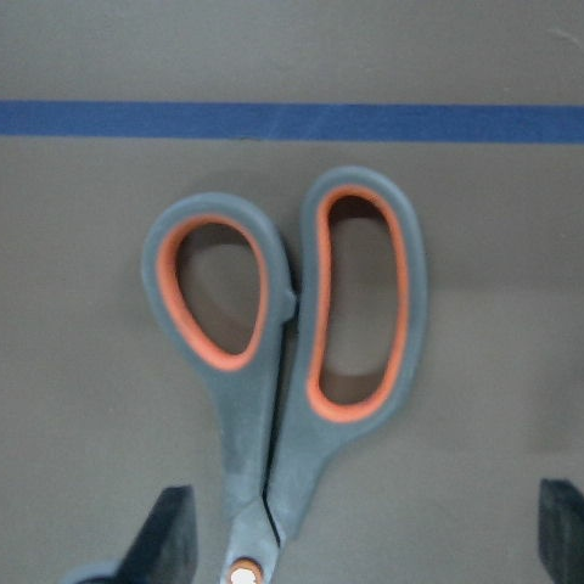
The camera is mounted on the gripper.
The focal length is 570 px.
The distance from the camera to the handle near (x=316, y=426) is 16 cm.
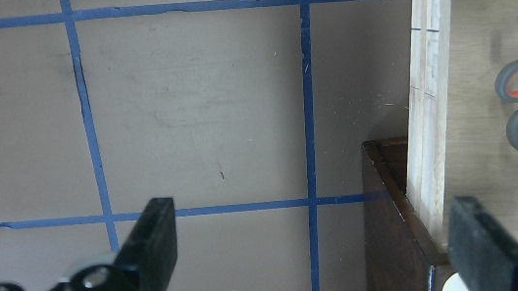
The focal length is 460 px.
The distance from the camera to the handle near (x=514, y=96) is 38 cm.
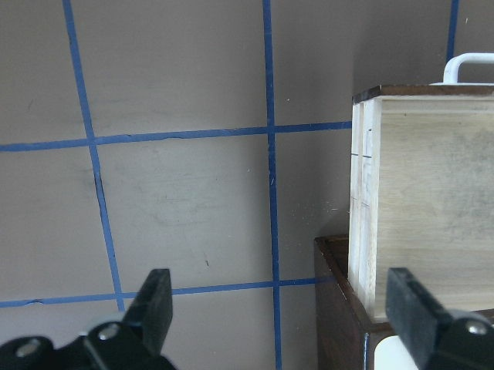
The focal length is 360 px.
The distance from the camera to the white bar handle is 34 cm.
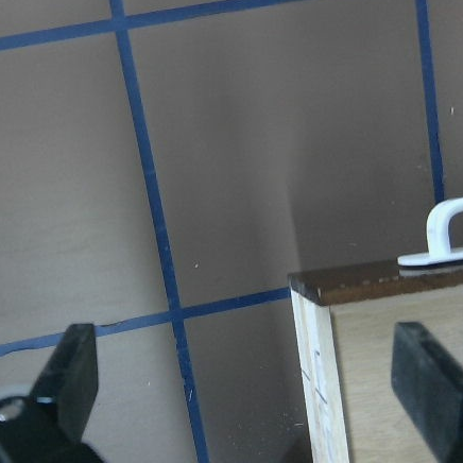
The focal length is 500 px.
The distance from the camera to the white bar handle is 28 cm.
